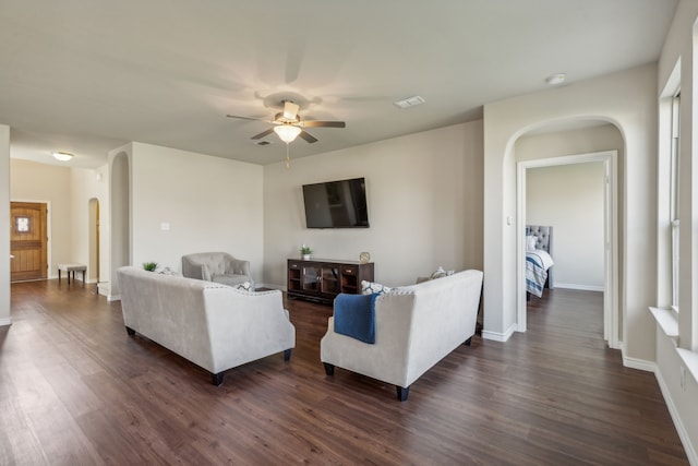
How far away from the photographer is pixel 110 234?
587 cm

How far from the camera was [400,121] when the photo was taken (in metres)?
4.38

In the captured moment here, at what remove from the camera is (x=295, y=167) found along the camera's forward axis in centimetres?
663

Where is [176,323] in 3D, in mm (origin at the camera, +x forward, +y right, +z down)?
(2949, -1557, 815)

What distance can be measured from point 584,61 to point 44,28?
423 cm

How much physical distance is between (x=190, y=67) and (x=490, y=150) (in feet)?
10.5

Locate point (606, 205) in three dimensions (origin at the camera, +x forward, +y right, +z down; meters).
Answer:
(3.64, 2.87, -0.30)

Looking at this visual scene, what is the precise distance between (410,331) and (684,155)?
2063 mm

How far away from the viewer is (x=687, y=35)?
1.98m

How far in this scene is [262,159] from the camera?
6707mm

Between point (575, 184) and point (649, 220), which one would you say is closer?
point (649, 220)

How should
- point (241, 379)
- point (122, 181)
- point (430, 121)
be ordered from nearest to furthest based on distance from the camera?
1. point (241, 379)
2. point (430, 121)
3. point (122, 181)

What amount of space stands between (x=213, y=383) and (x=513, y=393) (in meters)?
2.38

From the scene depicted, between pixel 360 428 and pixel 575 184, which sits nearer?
pixel 360 428

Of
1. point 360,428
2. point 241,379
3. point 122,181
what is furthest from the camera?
point 122,181

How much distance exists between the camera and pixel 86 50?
2605mm

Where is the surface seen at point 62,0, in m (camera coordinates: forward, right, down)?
(2.04, -1.78, -1.45)

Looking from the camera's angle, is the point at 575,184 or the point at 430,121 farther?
the point at 575,184

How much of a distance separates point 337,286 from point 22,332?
4.10m

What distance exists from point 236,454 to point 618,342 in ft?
12.5

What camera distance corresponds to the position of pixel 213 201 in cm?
643

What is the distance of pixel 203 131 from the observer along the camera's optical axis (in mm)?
4766

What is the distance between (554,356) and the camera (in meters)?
3.29
